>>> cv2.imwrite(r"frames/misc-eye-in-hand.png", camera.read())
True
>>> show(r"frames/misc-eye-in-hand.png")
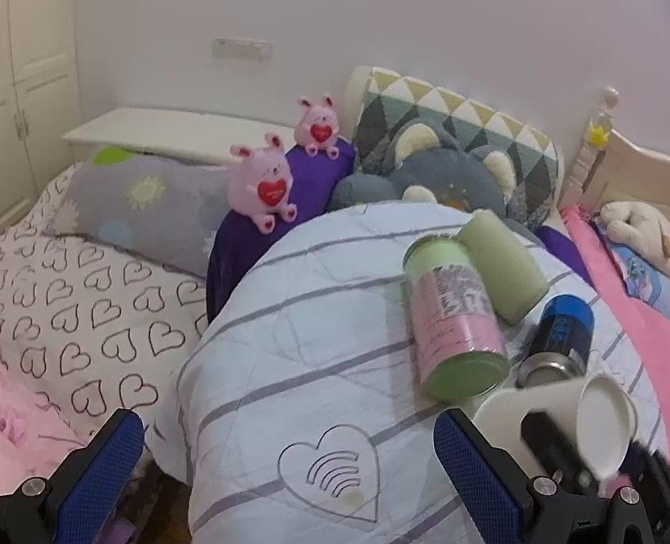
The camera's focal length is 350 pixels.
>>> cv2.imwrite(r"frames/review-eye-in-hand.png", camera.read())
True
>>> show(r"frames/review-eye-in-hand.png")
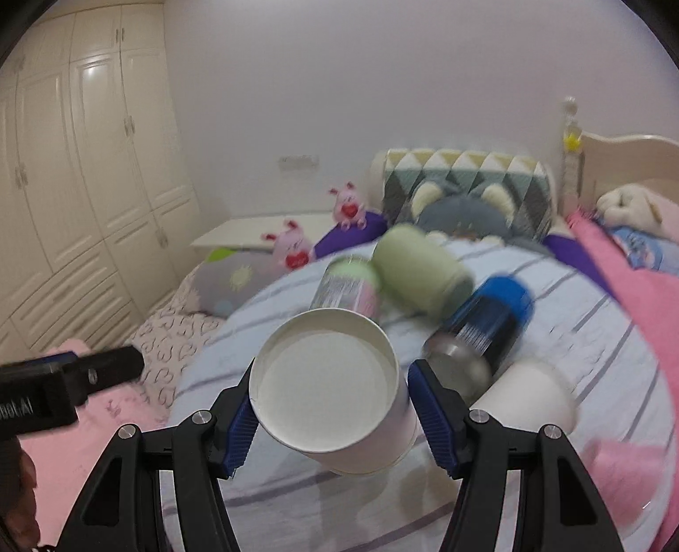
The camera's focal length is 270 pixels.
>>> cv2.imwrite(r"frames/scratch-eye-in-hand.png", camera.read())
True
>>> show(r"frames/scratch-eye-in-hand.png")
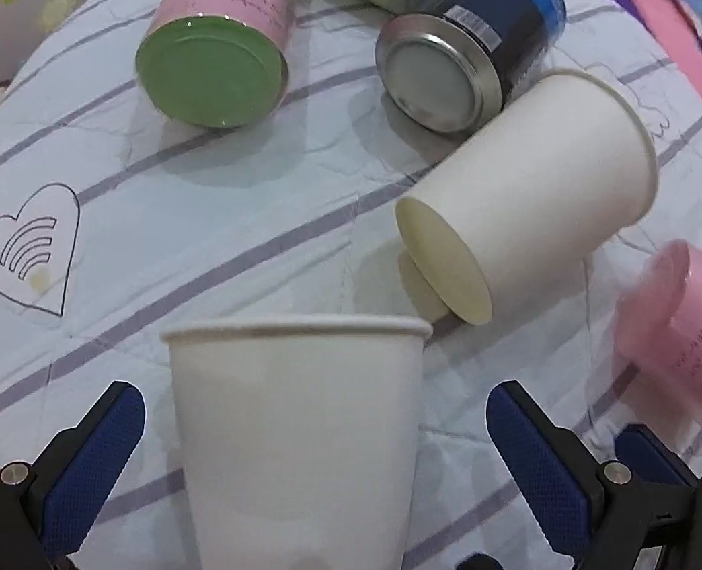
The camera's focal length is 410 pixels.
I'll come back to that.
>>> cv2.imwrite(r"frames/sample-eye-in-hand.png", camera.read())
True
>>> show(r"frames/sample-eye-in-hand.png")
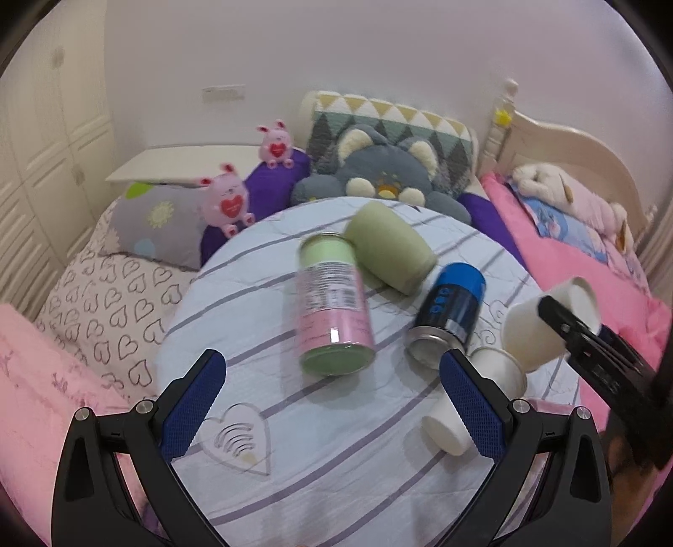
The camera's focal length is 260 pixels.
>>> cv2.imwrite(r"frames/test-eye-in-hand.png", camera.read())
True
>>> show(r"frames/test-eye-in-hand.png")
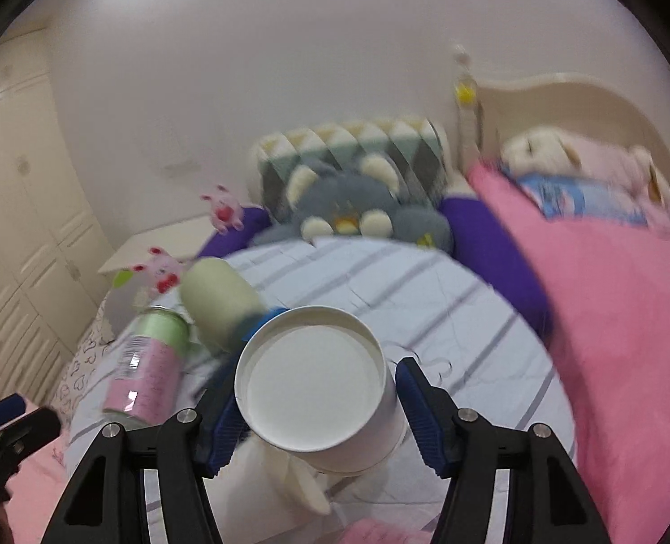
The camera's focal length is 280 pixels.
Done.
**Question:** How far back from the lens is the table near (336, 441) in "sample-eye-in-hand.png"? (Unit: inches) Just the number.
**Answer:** 7.2

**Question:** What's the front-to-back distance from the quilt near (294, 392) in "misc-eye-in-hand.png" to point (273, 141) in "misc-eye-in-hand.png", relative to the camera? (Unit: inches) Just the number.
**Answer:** 12.9

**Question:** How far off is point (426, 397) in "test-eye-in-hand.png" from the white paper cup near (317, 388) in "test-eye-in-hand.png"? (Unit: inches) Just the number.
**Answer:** 1.4

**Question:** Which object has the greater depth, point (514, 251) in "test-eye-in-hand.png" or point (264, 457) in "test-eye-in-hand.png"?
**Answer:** point (514, 251) in "test-eye-in-hand.png"

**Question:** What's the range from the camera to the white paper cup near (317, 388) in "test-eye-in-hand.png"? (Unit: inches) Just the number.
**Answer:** 3.3

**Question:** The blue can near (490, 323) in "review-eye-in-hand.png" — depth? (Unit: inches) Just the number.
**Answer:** 6.9

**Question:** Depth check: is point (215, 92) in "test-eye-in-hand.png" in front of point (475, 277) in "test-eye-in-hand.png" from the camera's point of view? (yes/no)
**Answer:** No

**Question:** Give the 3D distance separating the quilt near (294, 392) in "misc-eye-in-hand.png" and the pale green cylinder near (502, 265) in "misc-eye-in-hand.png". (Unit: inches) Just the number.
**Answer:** 8.7

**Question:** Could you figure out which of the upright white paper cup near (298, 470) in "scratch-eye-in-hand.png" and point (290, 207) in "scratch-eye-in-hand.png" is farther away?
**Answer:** point (290, 207) in "scratch-eye-in-hand.png"

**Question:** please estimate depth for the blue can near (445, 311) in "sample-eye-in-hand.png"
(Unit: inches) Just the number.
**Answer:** 8.5

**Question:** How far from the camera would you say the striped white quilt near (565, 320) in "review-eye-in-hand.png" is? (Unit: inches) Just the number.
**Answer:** 8.8

